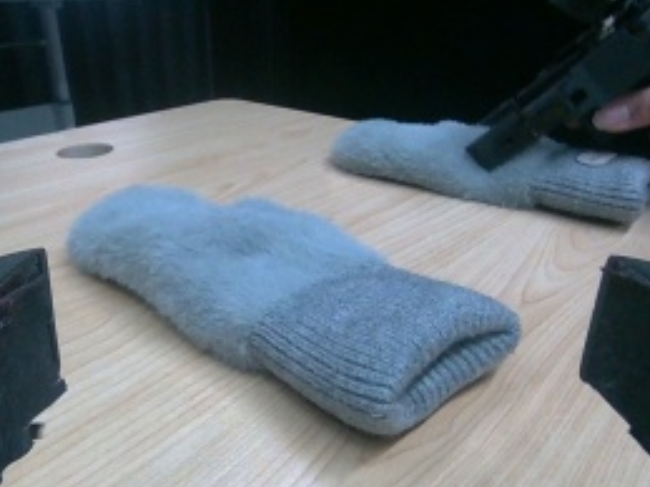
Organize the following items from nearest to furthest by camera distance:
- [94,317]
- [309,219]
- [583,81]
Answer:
1. [94,317]
2. [309,219]
3. [583,81]

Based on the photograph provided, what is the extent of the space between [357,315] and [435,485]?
0.186 feet

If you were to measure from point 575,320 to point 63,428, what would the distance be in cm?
21.1

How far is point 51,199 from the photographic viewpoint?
0.361 meters

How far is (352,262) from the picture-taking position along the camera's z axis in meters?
0.238

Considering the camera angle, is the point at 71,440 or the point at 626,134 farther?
the point at 626,134

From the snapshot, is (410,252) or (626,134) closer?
(410,252)

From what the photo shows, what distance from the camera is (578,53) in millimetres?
349

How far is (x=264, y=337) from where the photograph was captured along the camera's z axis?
19.0 centimetres

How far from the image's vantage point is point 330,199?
1.227ft

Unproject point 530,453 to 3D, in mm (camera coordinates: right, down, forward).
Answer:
(64, 65, 175)

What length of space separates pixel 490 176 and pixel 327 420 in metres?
0.242

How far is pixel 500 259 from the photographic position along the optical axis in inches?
11.81

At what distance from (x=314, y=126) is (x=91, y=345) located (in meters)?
0.391

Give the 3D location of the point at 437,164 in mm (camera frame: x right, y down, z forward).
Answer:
(77, -54, 386)

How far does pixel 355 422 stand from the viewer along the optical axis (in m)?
0.169

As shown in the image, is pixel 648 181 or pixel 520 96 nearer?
pixel 648 181

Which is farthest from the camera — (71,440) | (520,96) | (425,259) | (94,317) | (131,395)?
(520,96)

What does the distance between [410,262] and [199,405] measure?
0.145 metres

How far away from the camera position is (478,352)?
0.631ft

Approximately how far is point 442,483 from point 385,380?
3.5 cm

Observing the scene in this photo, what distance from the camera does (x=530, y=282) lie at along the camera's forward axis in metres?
0.278

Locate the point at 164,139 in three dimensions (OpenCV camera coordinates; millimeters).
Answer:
(-155, -101, 512)
